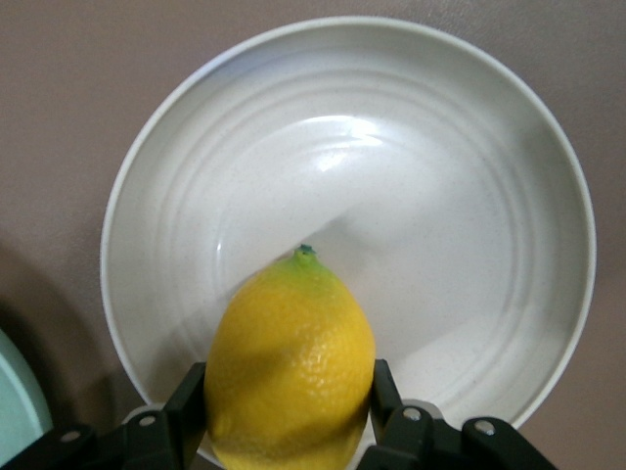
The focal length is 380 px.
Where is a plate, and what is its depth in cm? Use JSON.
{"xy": [411, 166], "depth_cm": 16.1}
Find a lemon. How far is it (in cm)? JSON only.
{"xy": [290, 361], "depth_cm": 12.3}
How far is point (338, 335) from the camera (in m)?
0.131
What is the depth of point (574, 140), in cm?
16.8
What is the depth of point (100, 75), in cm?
15.6
